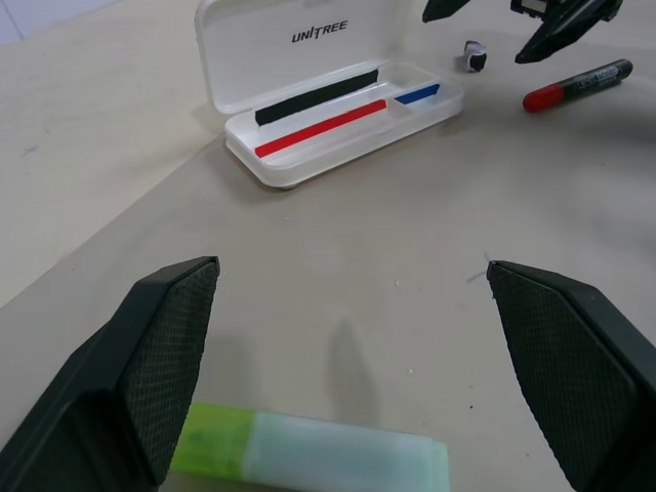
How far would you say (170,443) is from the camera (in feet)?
0.237

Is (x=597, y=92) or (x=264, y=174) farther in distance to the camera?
(x=597, y=92)

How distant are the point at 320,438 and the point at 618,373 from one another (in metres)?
0.124

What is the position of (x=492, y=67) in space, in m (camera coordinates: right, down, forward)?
(0.162, -0.177, 0.393)

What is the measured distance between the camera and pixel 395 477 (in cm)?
14.7

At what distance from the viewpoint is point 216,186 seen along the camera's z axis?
281 mm

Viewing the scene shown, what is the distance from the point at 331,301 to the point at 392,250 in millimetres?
48

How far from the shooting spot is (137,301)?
7.2 centimetres

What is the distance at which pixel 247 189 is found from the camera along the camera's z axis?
10.91 inches

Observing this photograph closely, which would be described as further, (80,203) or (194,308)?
(80,203)

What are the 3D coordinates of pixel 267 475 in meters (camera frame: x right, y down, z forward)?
(-0.023, 0.086, 0.151)

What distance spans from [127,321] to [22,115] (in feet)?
1.330

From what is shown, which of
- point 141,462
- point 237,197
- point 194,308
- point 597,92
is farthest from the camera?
point 597,92

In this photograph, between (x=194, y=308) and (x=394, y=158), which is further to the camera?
(x=394, y=158)

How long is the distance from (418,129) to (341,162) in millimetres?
74

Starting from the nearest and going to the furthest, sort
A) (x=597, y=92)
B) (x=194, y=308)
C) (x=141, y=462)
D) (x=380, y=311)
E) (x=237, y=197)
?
(x=141, y=462) < (x=194, y=308) < (x=380, y=311) < (x=237, y=197) < (x=597, y=92)

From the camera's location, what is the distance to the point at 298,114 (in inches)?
13.32

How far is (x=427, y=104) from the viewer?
32.5 centimetres

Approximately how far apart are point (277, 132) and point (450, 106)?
14.1 cm

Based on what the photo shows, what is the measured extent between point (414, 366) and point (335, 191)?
13.0 cm

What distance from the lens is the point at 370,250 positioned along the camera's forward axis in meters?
0.231

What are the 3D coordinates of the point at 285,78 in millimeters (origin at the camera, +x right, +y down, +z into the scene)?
(-32, -131, 312)

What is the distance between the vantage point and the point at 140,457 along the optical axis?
0.063 m
